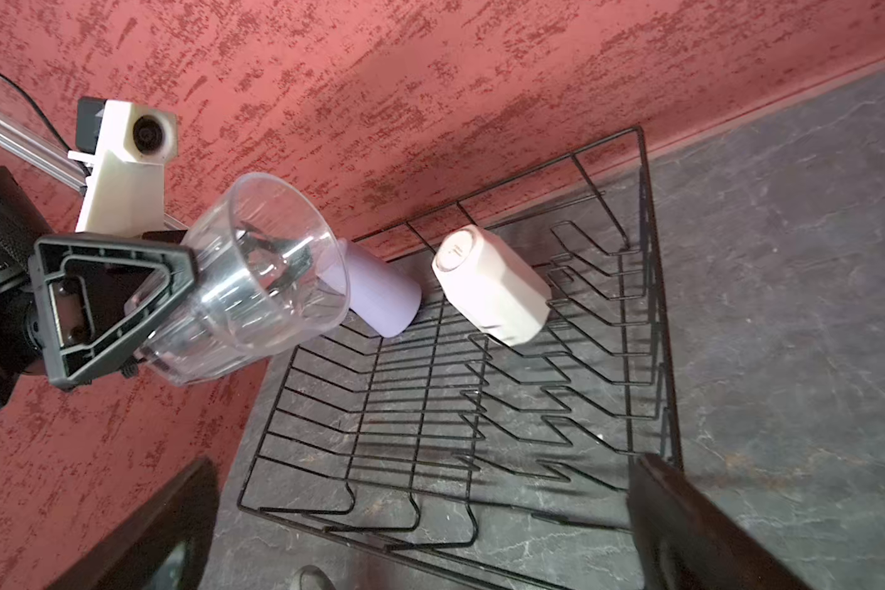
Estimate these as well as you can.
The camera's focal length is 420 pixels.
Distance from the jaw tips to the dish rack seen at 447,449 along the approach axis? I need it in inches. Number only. 10.1
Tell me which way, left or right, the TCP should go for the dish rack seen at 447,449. right
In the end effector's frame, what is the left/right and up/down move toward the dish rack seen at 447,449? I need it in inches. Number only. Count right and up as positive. (1.5, -12.4)
